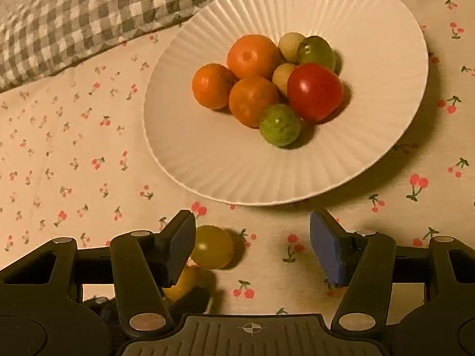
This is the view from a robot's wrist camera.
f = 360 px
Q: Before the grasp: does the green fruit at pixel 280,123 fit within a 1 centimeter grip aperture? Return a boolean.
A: False
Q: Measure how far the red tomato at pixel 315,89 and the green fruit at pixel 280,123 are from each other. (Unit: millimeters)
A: 34 millimeters
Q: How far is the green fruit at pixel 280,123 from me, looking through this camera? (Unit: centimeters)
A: 22.1 centimeters
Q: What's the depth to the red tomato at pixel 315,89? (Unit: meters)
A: 0.229 meters
